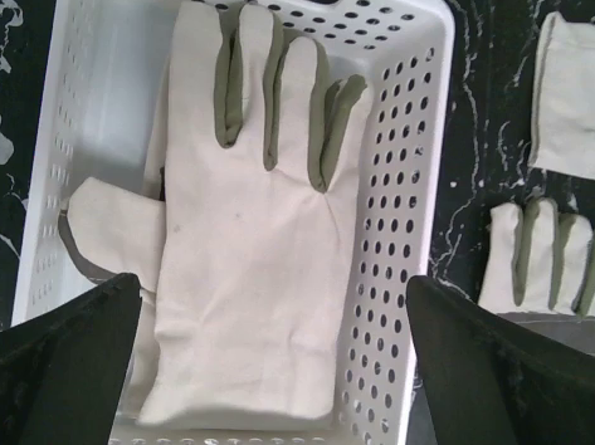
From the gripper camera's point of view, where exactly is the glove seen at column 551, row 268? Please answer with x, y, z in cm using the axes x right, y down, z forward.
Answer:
[22.5, 3.7, 39.8]
